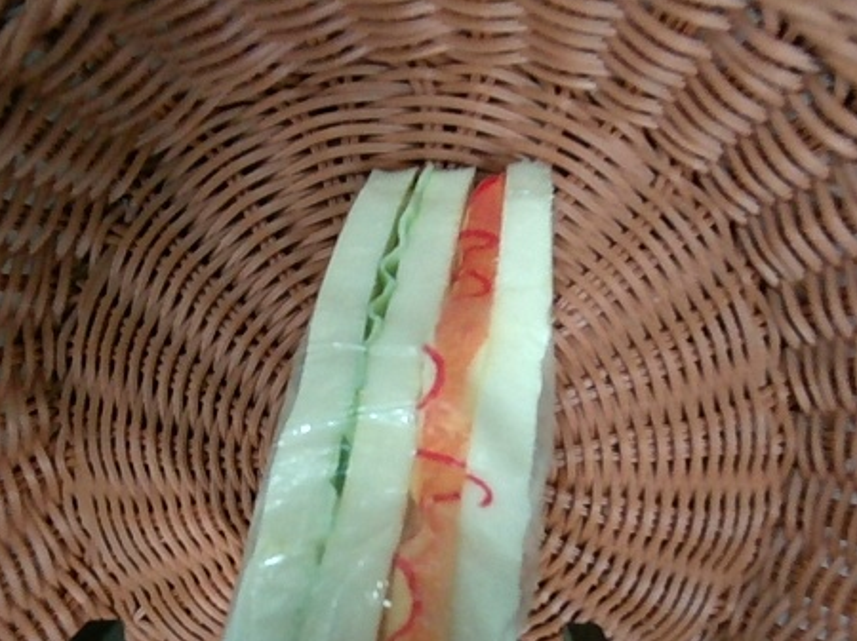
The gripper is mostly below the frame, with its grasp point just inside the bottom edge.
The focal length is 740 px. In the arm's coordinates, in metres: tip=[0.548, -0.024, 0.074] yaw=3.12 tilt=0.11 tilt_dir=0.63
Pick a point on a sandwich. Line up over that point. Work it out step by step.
Sandwich: pixel (404, 558)
Spot straight below the gripper: (350, 632)
Error right in the image ≈ 0.015 m
Error up in the image ≈ 0.033 m
Image right, in the arm's axes = (cos(yaw), sin(yaw)) = (cos(3.12), sin(3.12)) = (-1.000, 0.022)
Image up, in the arm's axes = (-sin(yaw), cos(yaw)) = (-0.022, -1.000)
Move = error right · image right + error up · image up = 0.015 · (-1.000, 0.022) + 0.033 · (-0.022, -1.000) = (-0.016, -0.033) m
Goal = tip + move = (0.548, -0.024) + (-0.016, -0.033) = (0.532, -0.057) m
Distance to move = √((-0.016)² + (-0.033)²) = 0.037 m
Lined up before moving (within 0.02 m)? 0.037 ≥ 0.02, so no
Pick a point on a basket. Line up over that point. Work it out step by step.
Basket: pixel (741, 406)
Spot straight below the gripper: (350, 632)
Error right in the image ≈ 0.101 m
Error up in the image ≈ 0.038 m
Image right, in the arm's axes = (cos(yaw), sin(yaw)) = (cos(3.12), sin(3.12)) = (-1.000, 0.022)
Image up, in the arm's axes = (-sin(yaw), cos(yaw)) = (-0.022, -1.000)
Move = error right · image right + error up · image up = 0.101 · (-1.000, 0.022) + 0.038 · (-0.022, -1.000) = (-0.102, -0.036) m
Goal = tip + move = (0.548, -0.024) + (-0.102, -0.036) = (0.446, -0.060) m
Distance to move = √((-0.102)² + (-0.036)²) = 0.108 m
Lined up before moving (within 0.02 m)? 0.108 ≥ 0.02, so no
